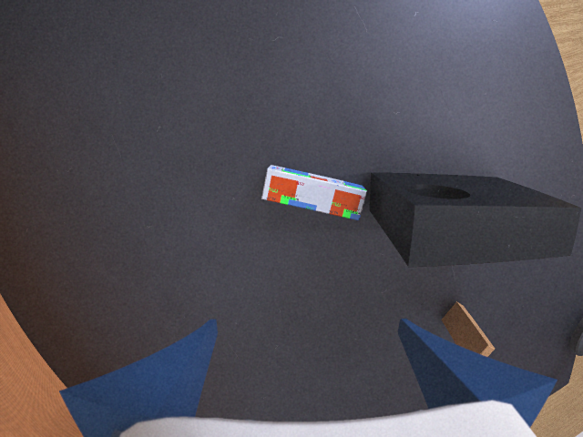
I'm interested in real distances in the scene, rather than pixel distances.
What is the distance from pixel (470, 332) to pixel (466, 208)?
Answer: 17.1 centimeters
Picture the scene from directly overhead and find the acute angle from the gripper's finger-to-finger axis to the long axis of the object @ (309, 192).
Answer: 11°
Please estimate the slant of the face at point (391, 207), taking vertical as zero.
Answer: 0°
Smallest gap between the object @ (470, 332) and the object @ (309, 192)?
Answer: 15.7 centimeters
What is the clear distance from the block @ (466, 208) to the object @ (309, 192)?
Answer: 0.8 centimeters
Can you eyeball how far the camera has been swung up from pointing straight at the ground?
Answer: 17°
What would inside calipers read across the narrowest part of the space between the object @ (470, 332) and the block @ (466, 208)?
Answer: 10.1 centimeters
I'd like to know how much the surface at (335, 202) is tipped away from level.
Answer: 0°
